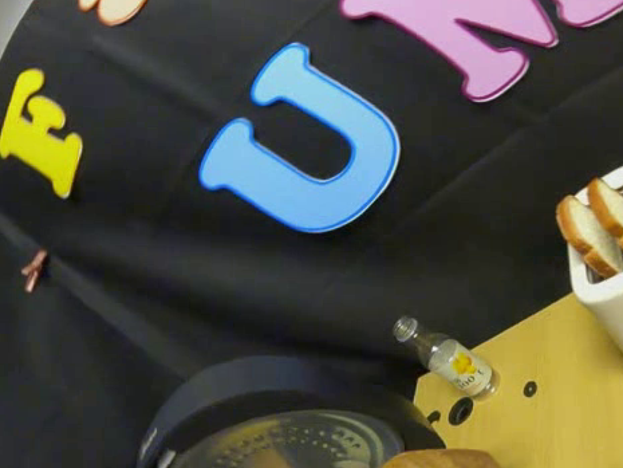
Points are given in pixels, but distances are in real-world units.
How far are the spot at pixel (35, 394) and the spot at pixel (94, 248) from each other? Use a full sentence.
Between the spot at pixel (35, 394) and the spot at pixel (94, 248), the distance is 48.2 cm.
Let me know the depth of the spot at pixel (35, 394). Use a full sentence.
Along the camera's viewing axis, the spot at pixel (35, 394) is 88.7 cm out.
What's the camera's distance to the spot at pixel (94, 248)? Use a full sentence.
From where the picture was taken, the spot at pixel (94, 248) is about 85.8 cm away.
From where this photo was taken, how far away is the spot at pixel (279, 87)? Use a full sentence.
In this image, the depth of the spot at pixel (279, 87) is roughly 66.0 cm.
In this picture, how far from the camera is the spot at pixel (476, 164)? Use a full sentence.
The spot at pixel (476, 164) has a depth from the camera of 63.1 cm.
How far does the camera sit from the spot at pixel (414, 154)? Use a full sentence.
By my estimate, the spot at pixel (414, 154) is 65.5 cm from the camera.
